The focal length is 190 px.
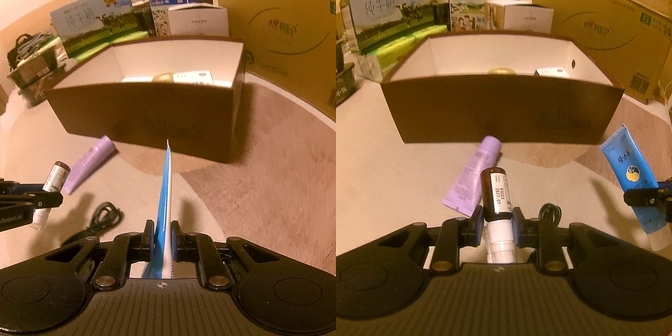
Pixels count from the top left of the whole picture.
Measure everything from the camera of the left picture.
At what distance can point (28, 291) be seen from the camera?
1.54 inches

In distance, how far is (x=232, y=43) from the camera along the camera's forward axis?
322 mm

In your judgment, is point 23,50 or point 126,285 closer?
point 126,285

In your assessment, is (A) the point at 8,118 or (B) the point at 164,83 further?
(A) the point at 8,118

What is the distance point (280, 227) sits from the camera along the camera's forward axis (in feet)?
0.644

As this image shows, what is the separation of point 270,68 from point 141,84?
0.349 m

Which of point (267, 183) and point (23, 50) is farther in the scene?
point (23, 50)

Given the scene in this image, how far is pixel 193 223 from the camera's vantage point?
22.2 cm

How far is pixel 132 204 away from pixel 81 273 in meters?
0.192

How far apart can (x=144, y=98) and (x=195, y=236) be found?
7.31 inches

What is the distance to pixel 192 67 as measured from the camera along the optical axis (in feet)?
1.334

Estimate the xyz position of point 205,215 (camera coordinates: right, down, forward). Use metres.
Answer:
(0.045, 0.056, 0.226)

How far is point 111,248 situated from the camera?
0.253ft

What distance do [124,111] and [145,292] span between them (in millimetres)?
249

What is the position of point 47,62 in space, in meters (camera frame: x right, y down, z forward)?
(-0.402, -0.369, 0.496)

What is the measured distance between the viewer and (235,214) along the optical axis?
220 mm

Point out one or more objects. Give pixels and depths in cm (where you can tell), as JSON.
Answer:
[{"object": "coiled black cable", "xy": [103, 220]}, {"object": "blue tube", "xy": [165, 196], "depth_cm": 13.1}]

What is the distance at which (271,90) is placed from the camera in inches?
14.78
